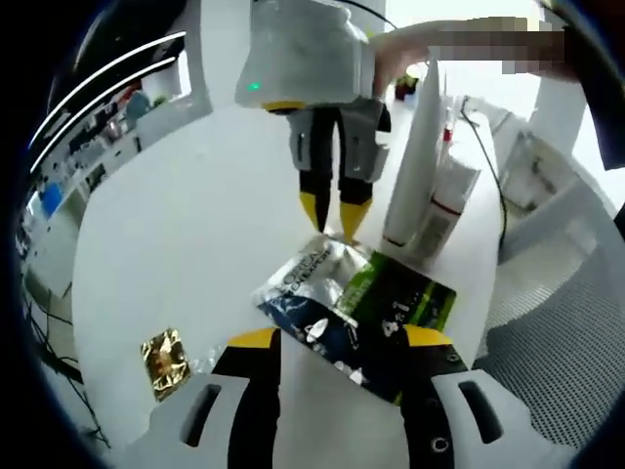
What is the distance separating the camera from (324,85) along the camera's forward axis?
0.262 feet

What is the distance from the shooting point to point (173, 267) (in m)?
0.193

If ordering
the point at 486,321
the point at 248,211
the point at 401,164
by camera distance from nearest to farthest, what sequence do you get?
the point at 401,164, the point at 486,321, the point at 248,211

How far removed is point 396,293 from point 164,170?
1.826 feet

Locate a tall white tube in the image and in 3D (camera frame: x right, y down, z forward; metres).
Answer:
(415, 166), at (0.054, -0.048, 0.121)

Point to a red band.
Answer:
(447, 209)

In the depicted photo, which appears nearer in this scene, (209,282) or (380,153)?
(380,153)

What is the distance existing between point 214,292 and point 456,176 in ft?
0.758

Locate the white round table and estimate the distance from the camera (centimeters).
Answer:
(186,244), 21.6 centimeters

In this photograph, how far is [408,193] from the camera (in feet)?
0.456

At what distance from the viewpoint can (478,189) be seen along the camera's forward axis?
0.306 metres

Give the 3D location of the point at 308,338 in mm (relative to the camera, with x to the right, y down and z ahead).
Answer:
(-19, 79, 153)

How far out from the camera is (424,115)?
0.092 m

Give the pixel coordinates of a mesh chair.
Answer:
(557, 362)

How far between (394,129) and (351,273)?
1.494ft

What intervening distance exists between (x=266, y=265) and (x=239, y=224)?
0.251 ft

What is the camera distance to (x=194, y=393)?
4.3cm

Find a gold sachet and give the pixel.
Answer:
[164,357]

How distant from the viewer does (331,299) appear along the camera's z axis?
175 mm

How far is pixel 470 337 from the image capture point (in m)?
0.146

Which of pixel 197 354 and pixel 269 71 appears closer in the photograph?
pixel 269 71

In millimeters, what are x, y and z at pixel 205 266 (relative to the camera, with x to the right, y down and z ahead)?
(-140, 28, 197)
